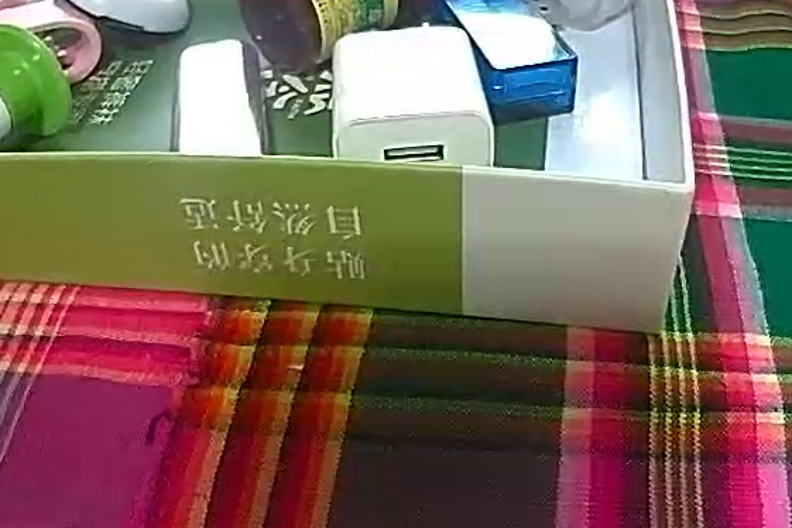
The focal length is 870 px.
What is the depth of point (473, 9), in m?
0.20
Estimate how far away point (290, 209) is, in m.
0.14
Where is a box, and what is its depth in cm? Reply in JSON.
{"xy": [561, 244], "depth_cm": 14.4}
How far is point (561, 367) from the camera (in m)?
0.15
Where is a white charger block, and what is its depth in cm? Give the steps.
Pixel: (404, 91)
Edges: (332, 96), (483, 96)
Size in pixels = 483 - 332 = 151 px
Real size ≈ 3.1 cm
Distance from the camera = focal length · real size / size in pixels = 870 · 3.1 / 151 = 17.9 cm
